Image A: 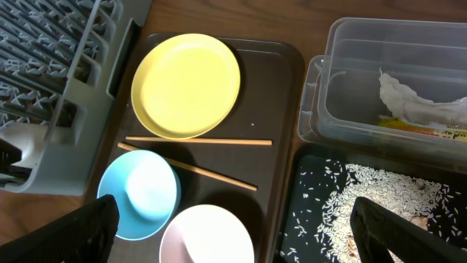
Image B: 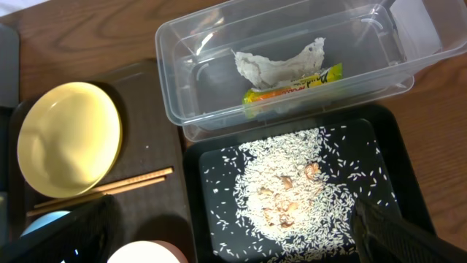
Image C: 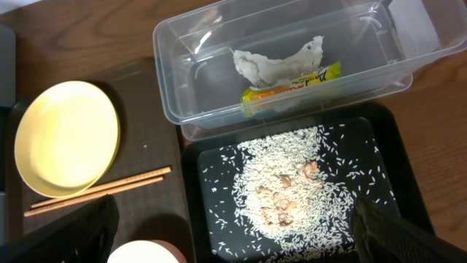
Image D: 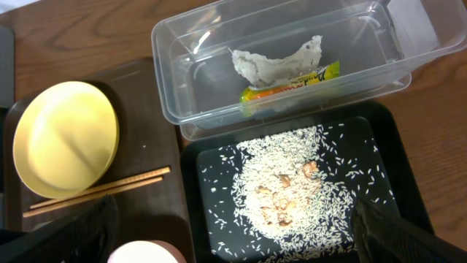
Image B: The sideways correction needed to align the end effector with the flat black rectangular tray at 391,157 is 20.0 centimetres to the right.
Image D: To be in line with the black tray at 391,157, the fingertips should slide 19.8 centimetres to the right.
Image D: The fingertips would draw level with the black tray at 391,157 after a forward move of 18.1 centimetres.
